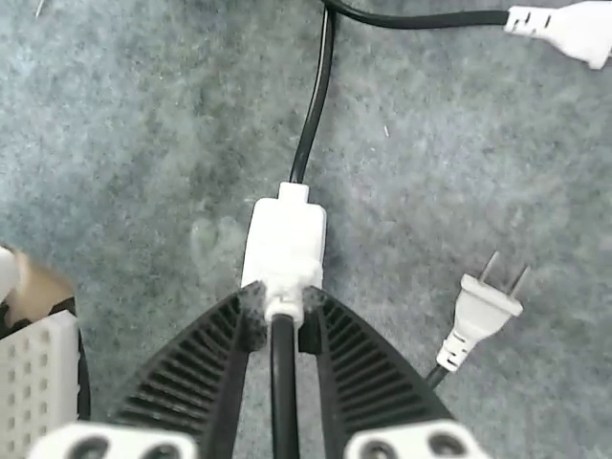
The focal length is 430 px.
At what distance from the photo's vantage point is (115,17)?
18.7 cm

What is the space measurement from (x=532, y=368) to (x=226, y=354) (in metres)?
0.14

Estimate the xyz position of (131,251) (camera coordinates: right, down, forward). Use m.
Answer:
(-0.082, 0.009, 0.192)

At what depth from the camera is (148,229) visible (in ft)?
0.63

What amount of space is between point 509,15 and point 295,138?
9.6 cm

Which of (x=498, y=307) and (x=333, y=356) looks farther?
(x=498, y=307)

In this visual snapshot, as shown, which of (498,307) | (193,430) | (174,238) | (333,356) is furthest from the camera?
(174,238)

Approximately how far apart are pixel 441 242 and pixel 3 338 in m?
0.20

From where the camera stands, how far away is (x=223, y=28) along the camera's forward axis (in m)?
0.18

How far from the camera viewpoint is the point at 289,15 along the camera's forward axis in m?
0.18

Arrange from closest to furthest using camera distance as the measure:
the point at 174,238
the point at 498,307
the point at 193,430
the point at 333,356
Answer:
the point at 193,430
the point at 333,356
the point at 498,307
the point at 174,238

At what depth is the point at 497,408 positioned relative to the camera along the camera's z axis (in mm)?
178

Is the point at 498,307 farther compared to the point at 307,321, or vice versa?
the point at 498,307

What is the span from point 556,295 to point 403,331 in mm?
62

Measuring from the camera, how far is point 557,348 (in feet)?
0.57

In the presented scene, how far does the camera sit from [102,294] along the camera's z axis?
194 mm

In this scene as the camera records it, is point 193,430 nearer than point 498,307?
Yes

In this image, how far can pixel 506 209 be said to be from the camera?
0.570 ft

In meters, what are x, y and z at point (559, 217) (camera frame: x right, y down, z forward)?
(0.096, -0.005, 0.172)

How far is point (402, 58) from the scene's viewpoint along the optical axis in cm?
17.5

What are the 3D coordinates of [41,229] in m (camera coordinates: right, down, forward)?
(-0.124, 0.000, 0.195)

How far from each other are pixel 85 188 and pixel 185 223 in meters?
0.05

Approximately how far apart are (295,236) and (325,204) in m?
0.04
